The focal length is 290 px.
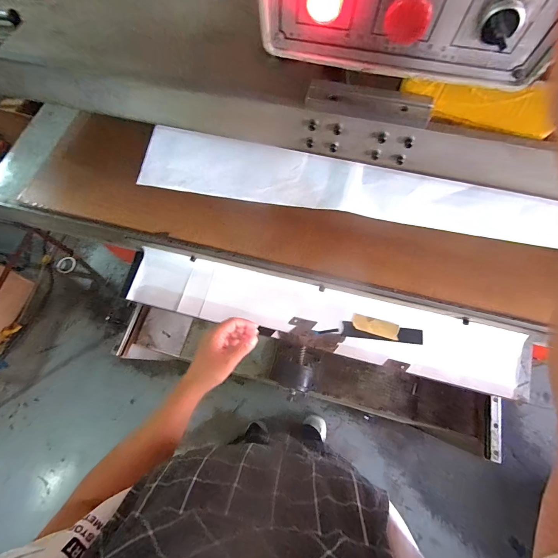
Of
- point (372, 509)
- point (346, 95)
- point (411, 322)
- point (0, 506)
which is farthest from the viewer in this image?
point (0, 506)

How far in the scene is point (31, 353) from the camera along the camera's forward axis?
140.5 centimetres

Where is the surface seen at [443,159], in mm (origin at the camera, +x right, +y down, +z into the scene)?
(255, -186, 471)

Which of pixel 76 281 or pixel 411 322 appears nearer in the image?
pixel 411 322

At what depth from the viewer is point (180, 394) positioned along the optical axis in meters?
0.412

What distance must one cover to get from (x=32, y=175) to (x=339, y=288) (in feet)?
2.553

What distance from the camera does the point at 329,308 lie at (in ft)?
2.012

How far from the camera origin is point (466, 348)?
0.575 meters

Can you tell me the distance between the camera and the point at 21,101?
133.7 centimetres

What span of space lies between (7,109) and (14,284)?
31.17 inches

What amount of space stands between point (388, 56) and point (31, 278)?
1823 millimetres

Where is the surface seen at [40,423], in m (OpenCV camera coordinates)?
(-1.129, 0.681, 1.341)

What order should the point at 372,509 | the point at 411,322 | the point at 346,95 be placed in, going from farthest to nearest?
1. the point at 411,322
2. the point at 346,95
3. the point at 372,509

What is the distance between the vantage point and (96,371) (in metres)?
1.434

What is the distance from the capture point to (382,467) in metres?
1.297

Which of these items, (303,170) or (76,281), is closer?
(303,170)

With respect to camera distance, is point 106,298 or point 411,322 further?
point 106,298

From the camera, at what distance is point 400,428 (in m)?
1.281

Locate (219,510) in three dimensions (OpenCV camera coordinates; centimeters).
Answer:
(-4.9, 19.0, 23.7)

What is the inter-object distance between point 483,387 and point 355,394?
414mm

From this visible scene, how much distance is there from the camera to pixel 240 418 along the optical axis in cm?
129.9

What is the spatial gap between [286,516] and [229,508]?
1.87 inches

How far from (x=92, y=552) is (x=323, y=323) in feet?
1.552
